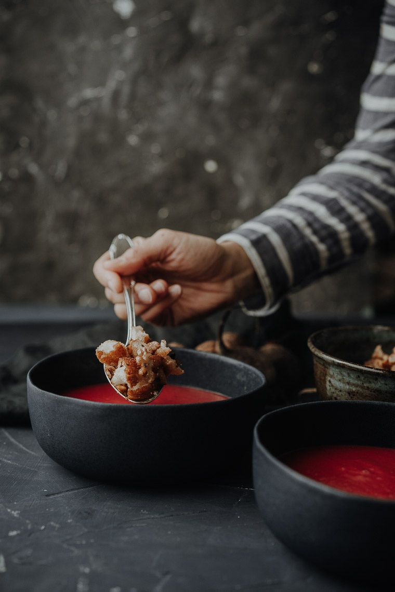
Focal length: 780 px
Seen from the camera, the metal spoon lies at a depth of 0.559 m.
